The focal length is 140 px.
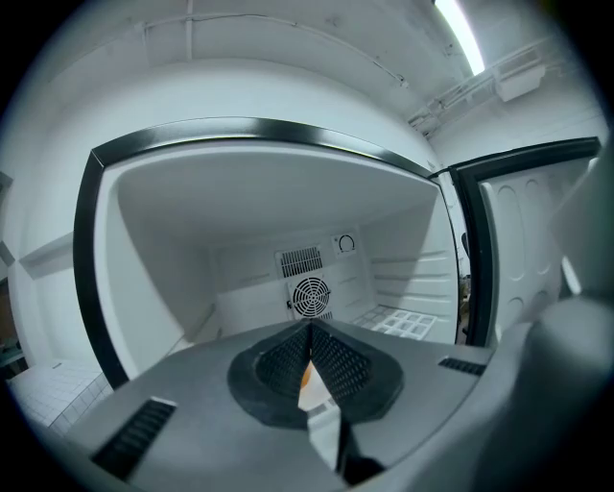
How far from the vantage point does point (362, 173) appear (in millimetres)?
112

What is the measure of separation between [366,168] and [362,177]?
0.012 metres

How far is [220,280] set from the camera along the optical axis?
0.748 feet

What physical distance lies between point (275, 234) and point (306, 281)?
0.111 m

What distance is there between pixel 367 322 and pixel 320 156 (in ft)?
1.053

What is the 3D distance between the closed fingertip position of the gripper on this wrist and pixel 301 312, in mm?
186

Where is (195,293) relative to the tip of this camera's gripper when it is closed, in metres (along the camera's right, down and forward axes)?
(-0.138, 0.000, 0.027)

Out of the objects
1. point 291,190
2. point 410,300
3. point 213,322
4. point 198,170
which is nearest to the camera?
point 198,170

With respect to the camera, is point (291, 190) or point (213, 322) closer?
point (291, 190)

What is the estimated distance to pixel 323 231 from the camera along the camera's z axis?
326 millimetres

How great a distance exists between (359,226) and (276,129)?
0.328m

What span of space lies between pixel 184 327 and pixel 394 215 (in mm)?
359

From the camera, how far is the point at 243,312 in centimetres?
23.6

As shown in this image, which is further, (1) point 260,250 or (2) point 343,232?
(2) point 343,232

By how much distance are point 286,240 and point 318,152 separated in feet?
0.716

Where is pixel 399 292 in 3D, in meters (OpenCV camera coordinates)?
(0.205, 0.103, 0.287)

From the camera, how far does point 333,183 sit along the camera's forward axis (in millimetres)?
119

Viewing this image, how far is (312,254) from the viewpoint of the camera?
1.014 feet

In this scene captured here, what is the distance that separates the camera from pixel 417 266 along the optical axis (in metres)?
0.245

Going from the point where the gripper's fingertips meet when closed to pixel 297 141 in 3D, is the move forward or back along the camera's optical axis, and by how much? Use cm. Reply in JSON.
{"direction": "back", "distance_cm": 3.3}

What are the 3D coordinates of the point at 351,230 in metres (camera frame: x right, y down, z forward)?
(0.109, -0.043, 0.358)

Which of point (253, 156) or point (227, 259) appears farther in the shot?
point (227, 259)

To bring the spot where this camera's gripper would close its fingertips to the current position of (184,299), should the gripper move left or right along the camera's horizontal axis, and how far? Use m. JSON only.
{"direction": "left", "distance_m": 0.124}

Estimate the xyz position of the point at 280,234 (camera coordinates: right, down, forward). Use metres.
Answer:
(-0.056, -0.024, 0.284)

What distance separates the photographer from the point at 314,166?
91mm

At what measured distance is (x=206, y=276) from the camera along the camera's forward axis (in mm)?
196

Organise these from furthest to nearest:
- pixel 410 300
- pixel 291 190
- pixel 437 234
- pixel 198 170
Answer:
pixel 410 300 > pixel 437 234 > pixel 291 190 > pixel 198 170
